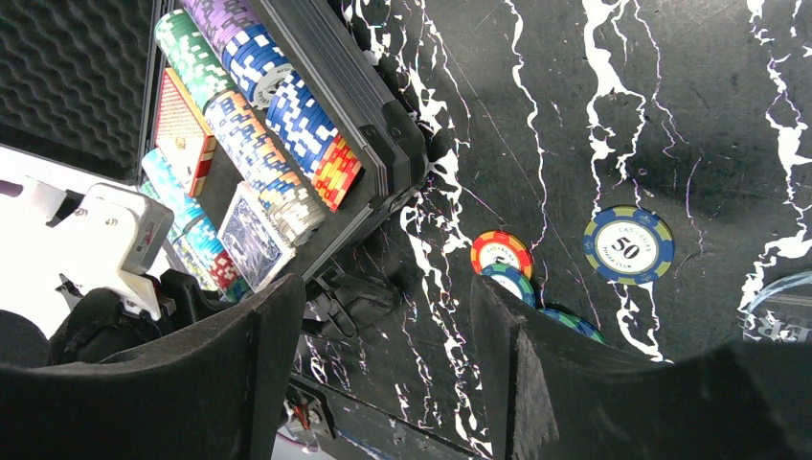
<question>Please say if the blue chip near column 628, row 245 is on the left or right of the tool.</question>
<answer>Right</answer>
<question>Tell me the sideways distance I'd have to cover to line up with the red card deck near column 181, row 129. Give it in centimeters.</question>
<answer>Left 16.8 cm</answer>
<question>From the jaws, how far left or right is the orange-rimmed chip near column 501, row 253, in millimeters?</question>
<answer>Right 64 mm</answer>
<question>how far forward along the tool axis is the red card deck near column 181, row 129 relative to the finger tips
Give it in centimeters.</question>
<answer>19.4 cm</answer>
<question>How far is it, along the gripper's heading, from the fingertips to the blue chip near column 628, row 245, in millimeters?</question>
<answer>38 mm</answer>
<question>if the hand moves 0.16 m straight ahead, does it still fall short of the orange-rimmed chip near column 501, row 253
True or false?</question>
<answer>False</answer>
